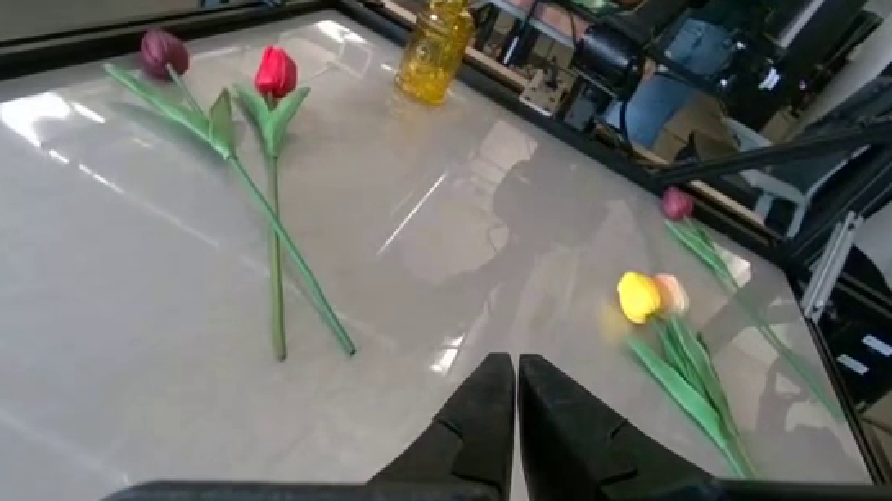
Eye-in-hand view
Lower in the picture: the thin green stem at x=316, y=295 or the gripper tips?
The gripper tips
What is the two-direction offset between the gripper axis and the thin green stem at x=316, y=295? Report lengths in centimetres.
Left by 11 cm / down by 6 cm
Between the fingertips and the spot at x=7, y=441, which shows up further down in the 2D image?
The spot at x=7, y=441
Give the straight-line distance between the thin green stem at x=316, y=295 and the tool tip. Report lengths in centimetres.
24 cm
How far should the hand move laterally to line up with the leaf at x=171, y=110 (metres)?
Left by 0.23 m
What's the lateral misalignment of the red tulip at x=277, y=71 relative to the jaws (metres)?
Left by 0.18 m
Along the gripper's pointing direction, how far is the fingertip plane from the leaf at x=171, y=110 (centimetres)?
30 cm
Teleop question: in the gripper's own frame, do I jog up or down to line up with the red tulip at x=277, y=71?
Up
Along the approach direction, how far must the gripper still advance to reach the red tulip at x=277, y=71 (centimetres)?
39 cm
